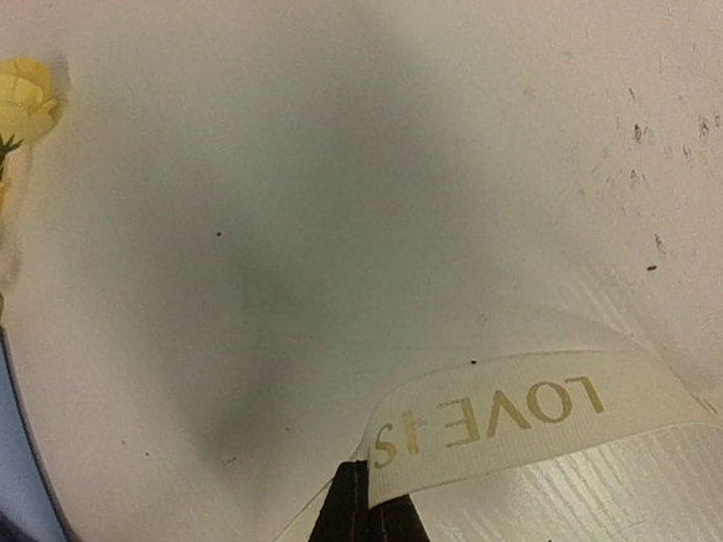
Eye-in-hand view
Question: What is the distance between the camera and the point at (97, 360)? A rough figure will do.
Answer: About 15 cm

Question: How far is the point at (185, 329) located from the point at (97, 360)? A rough figure will do.
Answer: About 5 cm

Question: Of the point at (185, 329) and the point at (502, 390), which is a longer way from the camera?
Answer: The point at (185, 329)

